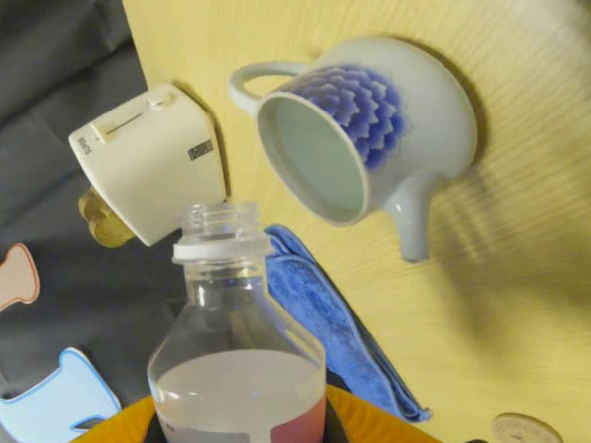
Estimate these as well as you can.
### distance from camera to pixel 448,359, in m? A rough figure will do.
0.27

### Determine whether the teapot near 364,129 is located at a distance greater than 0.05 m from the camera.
yes

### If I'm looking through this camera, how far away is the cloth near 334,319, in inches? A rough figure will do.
16

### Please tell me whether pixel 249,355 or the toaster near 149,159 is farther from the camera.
toaster near 149,159

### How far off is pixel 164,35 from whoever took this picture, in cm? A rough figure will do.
30

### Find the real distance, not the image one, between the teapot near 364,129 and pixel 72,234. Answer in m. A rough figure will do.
0.57

